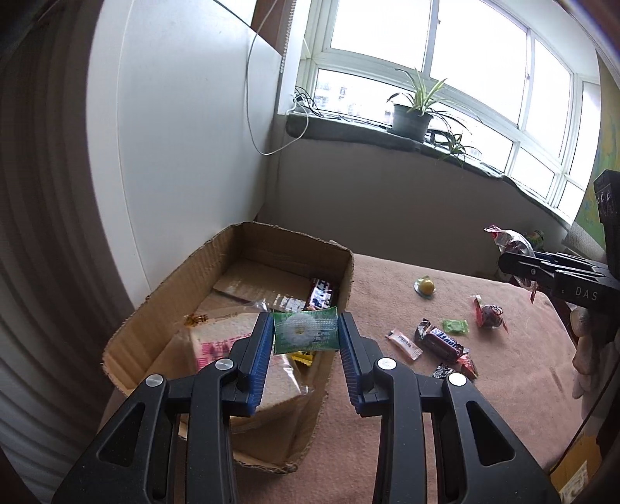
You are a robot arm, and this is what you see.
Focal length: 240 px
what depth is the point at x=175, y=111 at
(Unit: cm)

20.8 centimetres

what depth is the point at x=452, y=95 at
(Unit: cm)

105.2 centimetres

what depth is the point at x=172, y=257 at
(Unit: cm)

28.8 centimetres

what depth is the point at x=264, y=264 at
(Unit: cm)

34.3 centimetres

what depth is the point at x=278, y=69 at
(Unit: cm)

54.7 centimetres

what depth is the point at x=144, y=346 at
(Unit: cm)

17.6 centimetres

